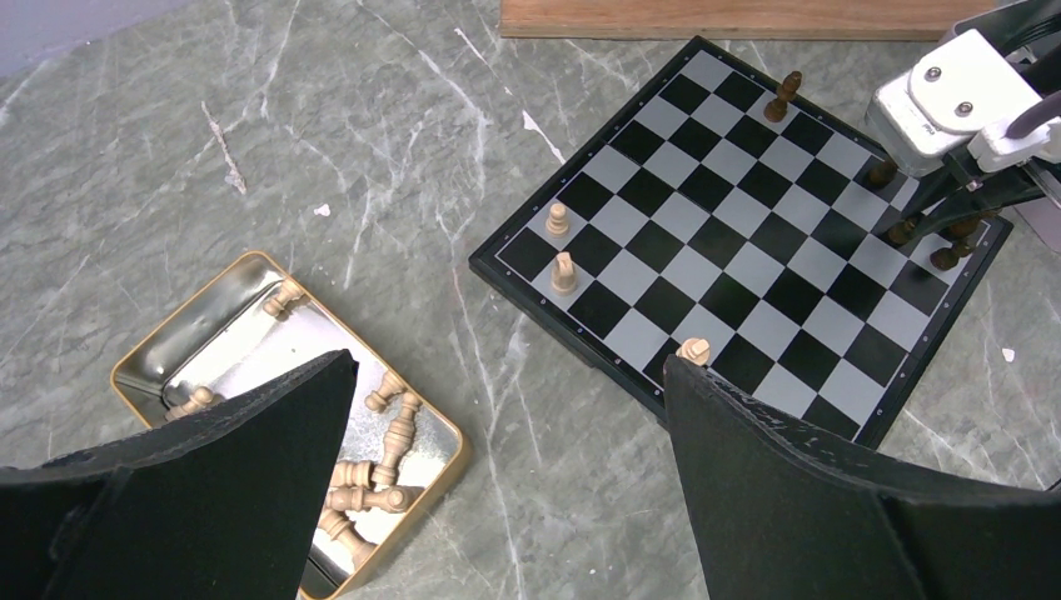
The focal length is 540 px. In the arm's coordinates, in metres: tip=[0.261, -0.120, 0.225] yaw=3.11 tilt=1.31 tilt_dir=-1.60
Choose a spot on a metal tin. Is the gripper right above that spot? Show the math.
Metal tin: at (223, 346)
Where the gripper would land: (519, 467)
Offset right in the picture ~ -0.204 m
Offset up in the picture ~ 0.077 m
Picture right, in the arm's axes = (cos(yaw), sin(yaw)) = (cos(3.11), sin(3.11)) = (-1.000, 0.032)
Picture up, in the arm's axes = (-sin(yaw), cos(yaw)) = (-0.032, -1.000)
Move = offset right * picture right + offset up * picture up = -0.204 * (-1.000, 0.032) + 0.077 * (-0.032, -1.000) = (0.202, -0.084) m
Target = tip + move = (0.261, -0.120) + (0.202, -0.084) = (0.463, -0.204) m
Distance to move = sqrt(0.202**2 + (-0.084)**2) = 0.219 m
Lined up (within 0.02 m)? 0.219 >= 0.02, so no
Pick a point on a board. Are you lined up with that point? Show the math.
Board: at (727, 246)
Where the gripper would land: (519, 467)
Offset right in the picture ~ 0.145 m
Offset up in the picture ~ 0.149 m
Picture right, in the arm's axes = (cos(yaw), sin(yaw)) = (cos(3.11), sin(3.11)) = (-1.000, 0.032)
Picture up, in the arm's axes = (-sin(yaw), cos(yaw)) = (-0.032, -1.000)
Move = offset right * picture right + offset up * picture up = 0.145 * (-1.000, 0.032) + 0.149 * (-0.032, -1.000) = (-0.150, -0.144) m
Target = tip + move = (0.261, -0.120) + (-0.150, -0.144) = (0.111, -0.264) m
Distance to move = sqrt((-0.150)**2 + (-0.144)**2) = 0.208 m
Lined up (within 0.02 m)? 0.208 >= 0.02, so no
